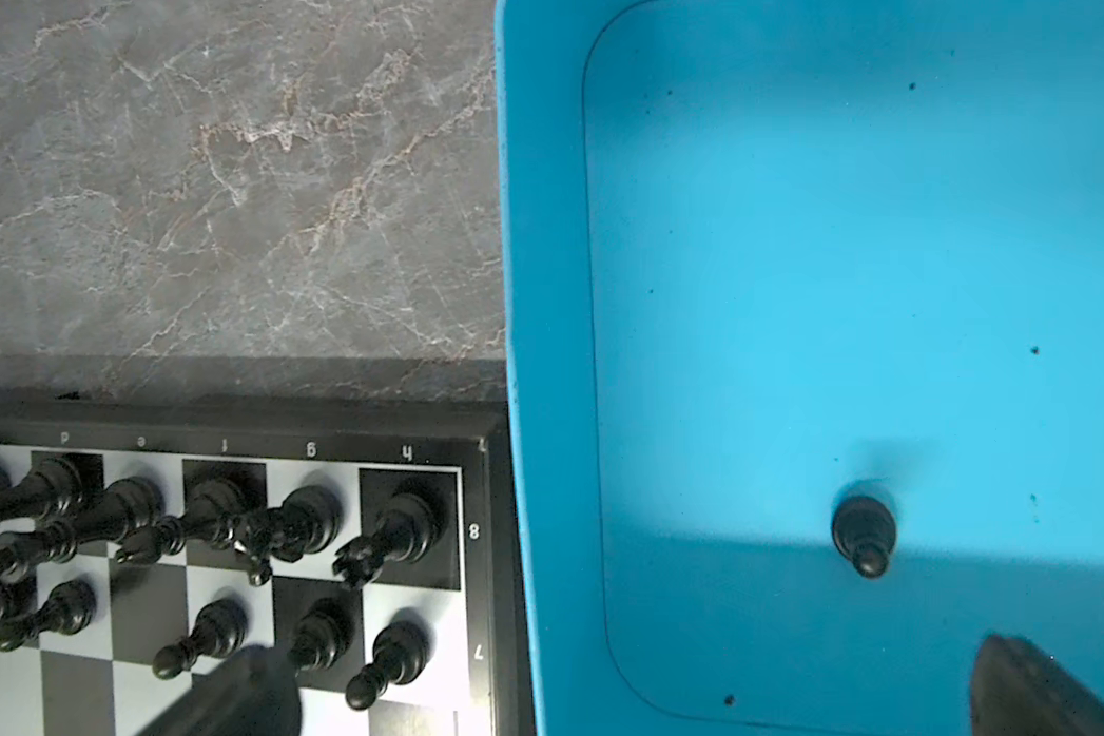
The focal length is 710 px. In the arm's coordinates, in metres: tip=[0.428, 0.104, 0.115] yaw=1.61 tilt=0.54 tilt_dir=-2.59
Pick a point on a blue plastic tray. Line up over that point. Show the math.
Blue plastic tray: pixel (1092, 186)
Where the gripper would land: (729, 472)
Error right in the image ≈ 0.087 m
Error up in the image ≈ 0.070 m
Image right, in the arm's axes = (cos(yaw), sin(yaw)) = (cos(1.61), sin(1.61)) = (-0.039, 0.999)
Image up, in the arm's axes = (-sin(yaw), cos(yaw)) = (-0.999, -0.039)
Move = error right × image right + error up × image up = 0.087 × (-0.039, 0.999) + 0.070 × (-0.999, -0.039) = (-0.073, 0.084) m
Target = tip + move = (0.428, 0.104) + (-0.073, 0.084) = (0.355, 0.188) m
Distance to move = √((-0.073)² + 0.084²) = 0.111 m
Lined up before the move (within 0.02 m)? 0.111 ≥ 0.02, so no
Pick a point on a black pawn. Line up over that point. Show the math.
Black pawn: pixel (396, 664)
Where the gripper would land: (729, 472)
Error right in the image ≈ -0.087 m
Error up in the image ≈ -0.049 m
Image right, in the arm's axes = (cos(yaw), sin(yaw)) = (cos(1.61), sin(1.61)) = (-0.039, 0.999)
Image up, in the arm's axes = (-sin(yaw), cos(yaw)) = (-0.999, -0.039)
Move = error right × image right + error up × image up = -0.087 × (-0.039, 0.999) + (-0.049) × (-0.999, -0.039) = (0.052, -0.085) m
Target = tip + move = (0.428, 0.104) + (0.052, -0.085) = (0.480, 0.019) m
Distance to move = √(0.052² + (-0.085)²) = 0.100 m
Lined up before the move (within 0.02 m)? 0.100 ≥ 0.02, so no
